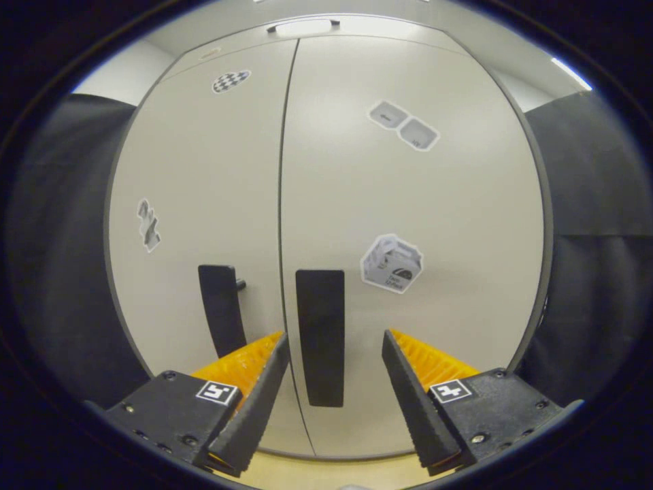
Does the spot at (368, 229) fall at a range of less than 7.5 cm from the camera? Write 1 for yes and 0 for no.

0

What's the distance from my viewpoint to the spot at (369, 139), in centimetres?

16.0 cm.

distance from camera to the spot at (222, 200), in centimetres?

17.1 cm.

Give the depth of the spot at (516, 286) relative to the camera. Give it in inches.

6.0 in.

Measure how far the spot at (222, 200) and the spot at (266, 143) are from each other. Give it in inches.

2.7 in.

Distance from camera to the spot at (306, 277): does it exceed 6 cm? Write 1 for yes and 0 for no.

1

